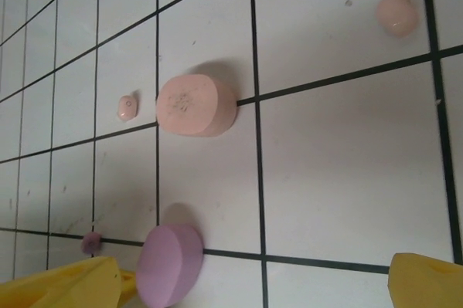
Question: If the robot exchanged the positions of the lilac earbud at column 91, row 242 and the pale pink earbud at column 399, row 11, would the pale pink earbud at column 399, row 11 appear on the right or left of the lilac earbud at column 91, row 242?
Answer: Left

Question: If the lilac earbud at column 91, row 242 is handed over to where the pale pink earbud at column 399, row 11 sits, which way does it travel in the image, left or right?
Answer: Right

Question: If you rotated this photo by 180 degrees, would the pale pink earbud at column 399, row 11 be the lower of the two, compared with the lilac earbud at column 91, row 242?
Answer: Yes

Question: If the two objects were actually the same size, which would look bigger in the image, the lilac earbud at column 91, row 242 or the pale pink earbud at column 399, row 11?
Answer: The pale pink earbud

Question: First claim: the pale pink earbud at column 399, row 11 is closer to the camera than the lilac earbud at column 91, row 242. Second claim: the lilac earbud at column 91, row 242 is closer to the camera than the pale pink earbud at column 399, row 11. Which should be accepted, the first claim or the second claim?
Answer: The first claim

